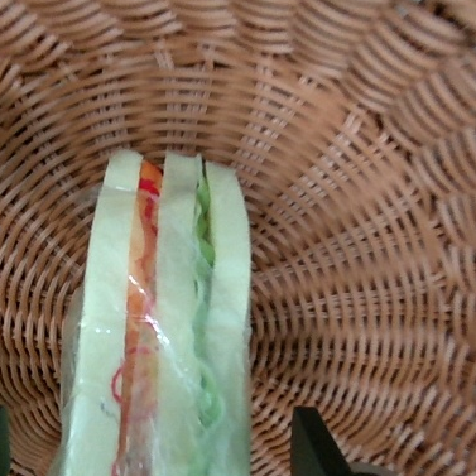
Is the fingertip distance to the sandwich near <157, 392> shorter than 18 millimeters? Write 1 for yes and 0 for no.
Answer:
0
